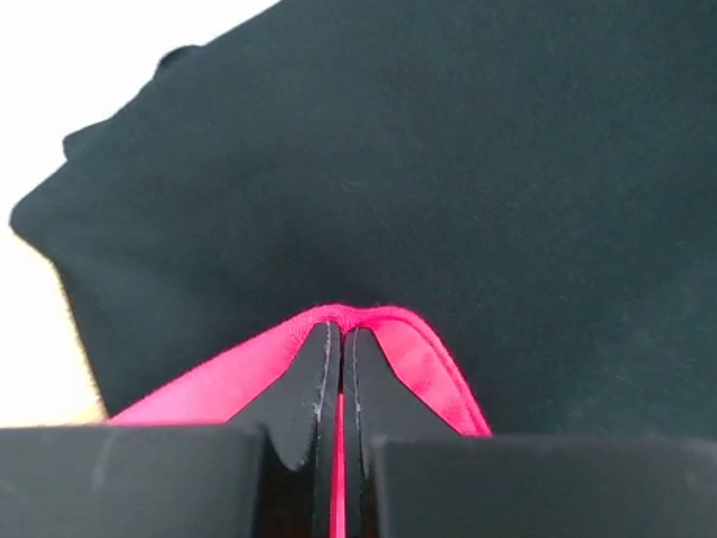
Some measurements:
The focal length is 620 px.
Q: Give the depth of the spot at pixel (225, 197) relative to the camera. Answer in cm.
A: 21.5 centimetres.
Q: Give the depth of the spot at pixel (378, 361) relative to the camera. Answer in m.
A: 0.119 metres.
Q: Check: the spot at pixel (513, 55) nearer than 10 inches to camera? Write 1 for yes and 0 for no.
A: 1
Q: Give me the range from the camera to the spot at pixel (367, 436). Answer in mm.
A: 82 millimetres.
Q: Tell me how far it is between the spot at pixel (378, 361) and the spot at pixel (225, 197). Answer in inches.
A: 4.6 inches.
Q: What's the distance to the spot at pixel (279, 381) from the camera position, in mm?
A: 106 millimetres.
